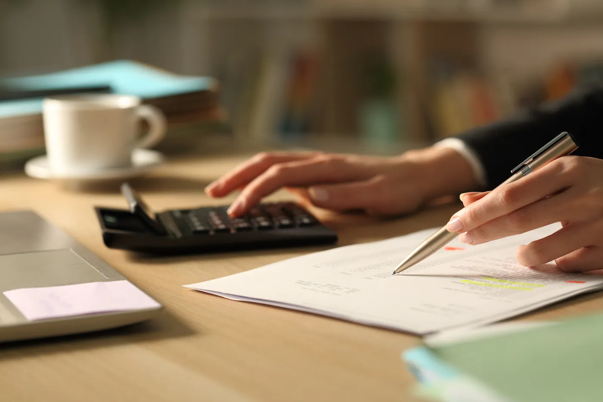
Query: Please compute the straight-line distance between the white coffee cup @ x=97, y=132 and the pen clip @ x=541, y=151. (Unit: centimeters) No need to be exact.
Result: 46
Query: The white saucer @ x=112, y=174: how long (centimeters)? No need to be exact.
Result: 13
Query: What is the maximum extent of the white coffee cup @ x=97, y=132 (centimeters)? No need to be exact.
Result: 11
